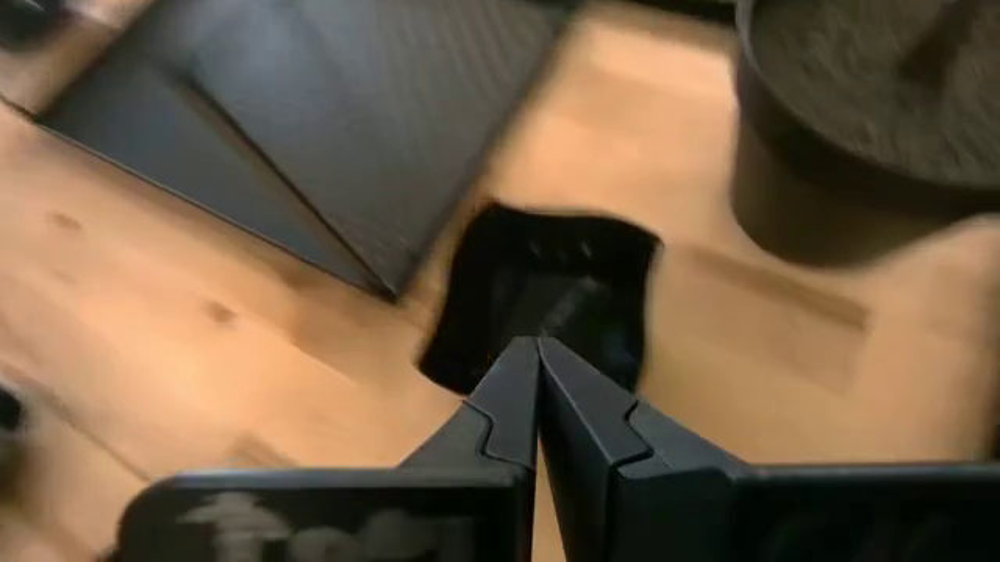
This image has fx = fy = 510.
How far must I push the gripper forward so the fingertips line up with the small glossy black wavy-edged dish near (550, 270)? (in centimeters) 13.8
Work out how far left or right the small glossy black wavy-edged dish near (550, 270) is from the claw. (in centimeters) 1.5 to the right
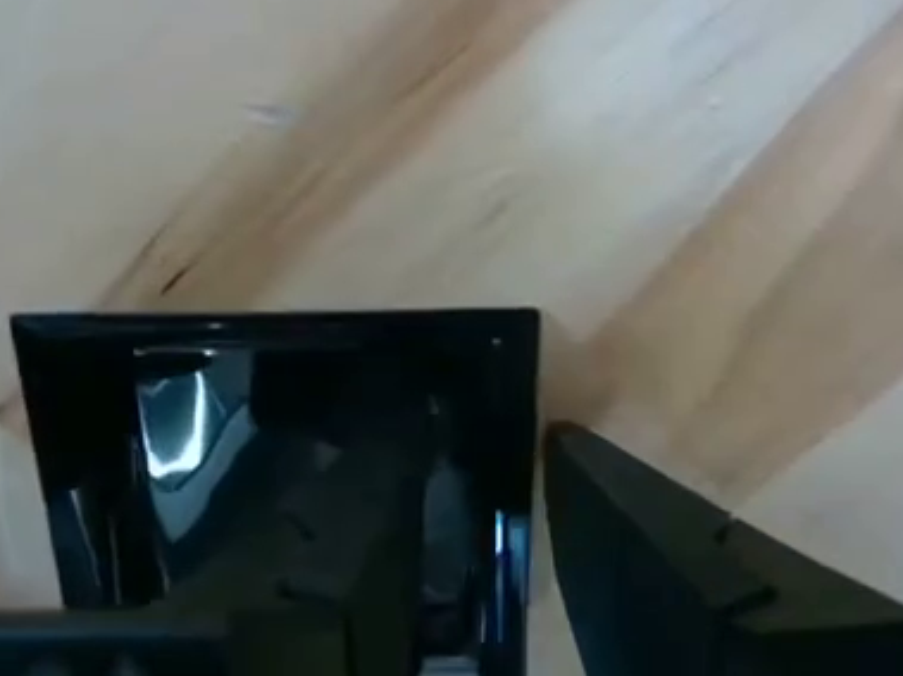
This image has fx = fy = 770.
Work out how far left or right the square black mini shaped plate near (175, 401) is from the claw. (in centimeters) 4.1 to the left
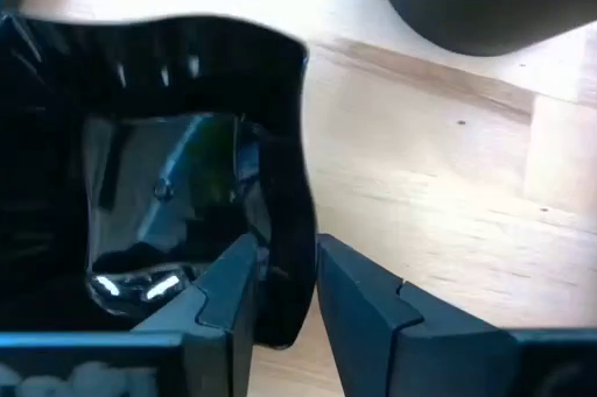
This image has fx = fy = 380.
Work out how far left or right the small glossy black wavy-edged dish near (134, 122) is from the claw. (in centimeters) 5.2 to the left
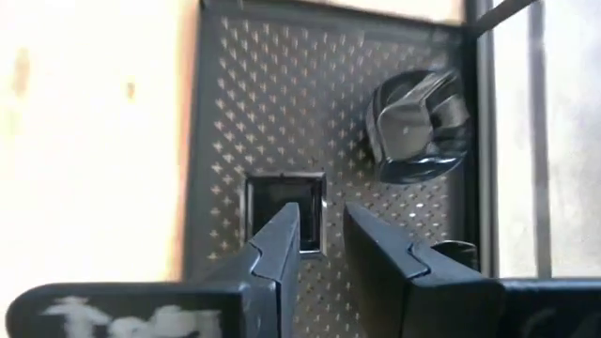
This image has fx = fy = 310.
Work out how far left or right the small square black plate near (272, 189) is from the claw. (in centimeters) 3.0 to the left
